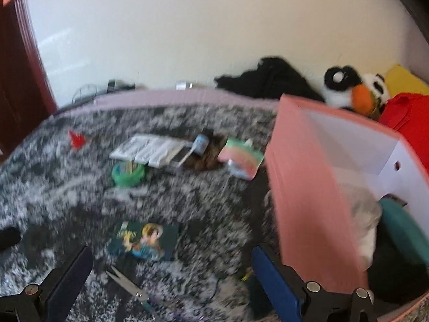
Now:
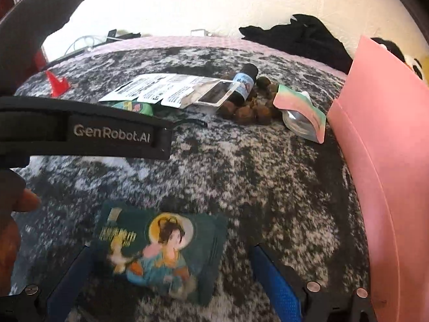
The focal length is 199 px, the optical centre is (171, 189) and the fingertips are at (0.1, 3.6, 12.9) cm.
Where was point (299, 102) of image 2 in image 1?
[237, 152]
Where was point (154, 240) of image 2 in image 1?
[144, 235]
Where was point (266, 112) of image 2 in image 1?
[215, 161]
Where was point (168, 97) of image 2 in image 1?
[152, 158]
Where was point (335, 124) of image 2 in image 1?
[268, 163]
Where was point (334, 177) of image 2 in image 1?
[256, 200]
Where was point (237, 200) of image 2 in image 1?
[188, 217]
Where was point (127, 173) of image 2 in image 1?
[130, 204]
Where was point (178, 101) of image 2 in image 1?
[158, 161]
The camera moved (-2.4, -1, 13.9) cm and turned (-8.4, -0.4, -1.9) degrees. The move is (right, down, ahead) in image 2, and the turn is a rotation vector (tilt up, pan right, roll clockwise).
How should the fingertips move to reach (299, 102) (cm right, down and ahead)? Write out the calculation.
In image 1: (237, 152)
Lens distortion: too large to triangulate
Depth by eye ≈ 16.9 cm
Right of the camera ≈ 13.9 cm
Down from the camera ≈ -9.4 cm
Offset = (right, down, depth) − fingertips = (13.9, -9.4, 16.9) − (0.1, 3.6, 12.9) = (13.8, -13.0, 4.0) cm
Between the fingers? no
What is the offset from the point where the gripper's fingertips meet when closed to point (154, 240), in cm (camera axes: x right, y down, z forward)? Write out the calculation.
In image 1: (144, 235)
Lens distortion: small
Without the rotation = (144, 235) rotated by (8.4, 0.4, 1.9) degrees = (145, 204)
Parallax in y = 204 − 240 = -36 px
Pixels from centre = 204 − 189 = 15 px
Depth = (focal length × move down − pixels from centre × move ahead) / parallax = (199 × (-1) − 15 × 13.9) / (-36) = (-199 − 208.5) / (-36) = -407.5 / (-36) = 11.3 cm
Right of the camera = (x − centre x) × depth / focal length = (154 − 171) × 11.3 / 199 = -1.0 cm
Down from the camera = (y − centre y) × depth / focal length = (240 − 189) × 11.3 / 199 = 2.9 cm
Offset = (right, down, depth) − fingertips = (-1.0, 2.9, 11.3) − (0.1, 3.6, 12.9) = (-1.1, -0.7, -1.6) cm
Between the fingers? maybe
